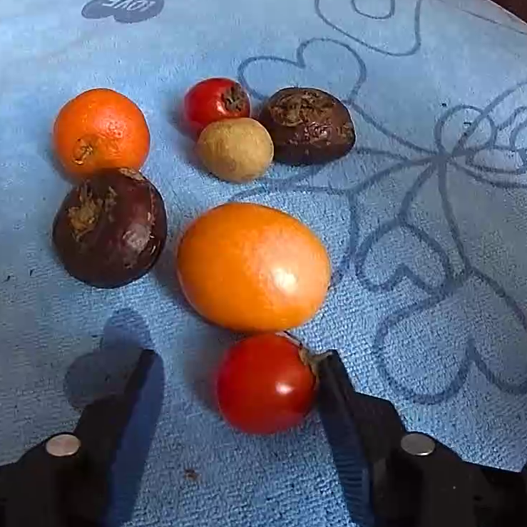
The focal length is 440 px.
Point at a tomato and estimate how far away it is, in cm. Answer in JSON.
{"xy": [266, 383], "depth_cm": 10.4}
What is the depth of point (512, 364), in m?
0.12
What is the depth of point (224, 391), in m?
0.11
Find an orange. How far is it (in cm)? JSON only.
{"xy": [252, 265], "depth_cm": 11.5}
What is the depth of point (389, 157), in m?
0.18
